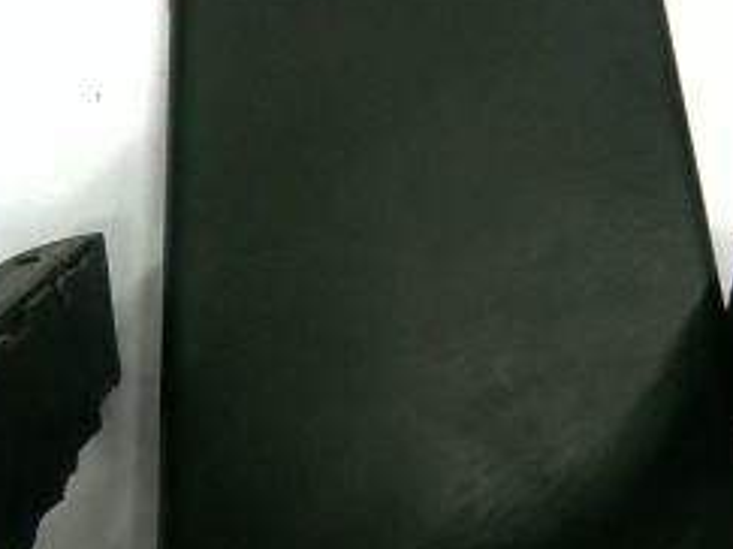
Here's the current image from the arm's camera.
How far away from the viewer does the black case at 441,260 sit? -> Depth: 90 millimetres.
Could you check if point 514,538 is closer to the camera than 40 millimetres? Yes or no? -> no
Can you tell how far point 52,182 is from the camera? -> About 101 millimetres from the camera.
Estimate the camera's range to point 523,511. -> 84 millimetres or so.
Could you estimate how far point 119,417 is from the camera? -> Roughly 91 millimetres from the viewpoint.
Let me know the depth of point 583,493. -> Maybe 84 millimetres.
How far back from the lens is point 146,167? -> About 102 millimetres.
